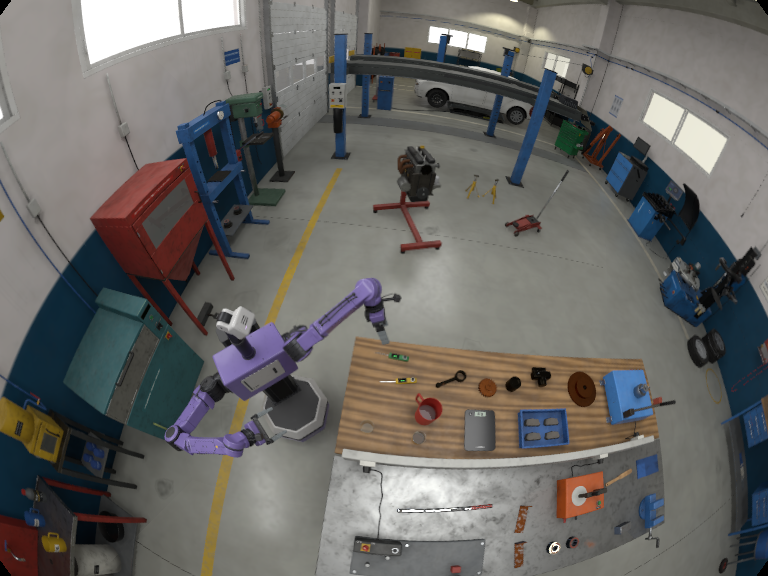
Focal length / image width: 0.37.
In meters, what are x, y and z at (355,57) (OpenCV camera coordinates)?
(-0.605, -4.895, 4.617)

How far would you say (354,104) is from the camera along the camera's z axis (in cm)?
720.6

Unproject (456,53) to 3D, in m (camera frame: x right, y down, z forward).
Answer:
(4.076, -13.182, 11.763)

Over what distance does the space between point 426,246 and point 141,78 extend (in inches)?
138.33

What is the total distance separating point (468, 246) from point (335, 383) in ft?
7.562

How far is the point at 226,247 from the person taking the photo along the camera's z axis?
9.681 feet

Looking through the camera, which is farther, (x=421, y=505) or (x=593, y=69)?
(x=593, y=69)

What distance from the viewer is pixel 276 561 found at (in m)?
1.283

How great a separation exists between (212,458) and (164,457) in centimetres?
52.0

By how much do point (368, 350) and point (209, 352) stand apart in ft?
5.901

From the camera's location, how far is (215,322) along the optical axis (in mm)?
2525

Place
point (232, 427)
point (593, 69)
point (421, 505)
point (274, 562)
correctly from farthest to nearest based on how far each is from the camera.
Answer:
point (593, 69), point (232, 427), point (274, 562), point (421, 505)

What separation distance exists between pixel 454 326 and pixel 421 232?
4.553 feet

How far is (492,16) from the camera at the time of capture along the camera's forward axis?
9.517 m

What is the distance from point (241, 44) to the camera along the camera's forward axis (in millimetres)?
2426

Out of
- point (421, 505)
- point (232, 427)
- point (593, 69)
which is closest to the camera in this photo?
point (421, 505)

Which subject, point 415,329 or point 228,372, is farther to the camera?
point 415,329

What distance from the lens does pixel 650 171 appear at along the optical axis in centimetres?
439.0

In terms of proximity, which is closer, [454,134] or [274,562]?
[274,562]

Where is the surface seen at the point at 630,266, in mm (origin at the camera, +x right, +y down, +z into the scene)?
(4255, -371, 3590)

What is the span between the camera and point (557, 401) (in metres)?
1.351

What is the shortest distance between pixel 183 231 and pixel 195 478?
6.694 ft

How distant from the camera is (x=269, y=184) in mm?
4116
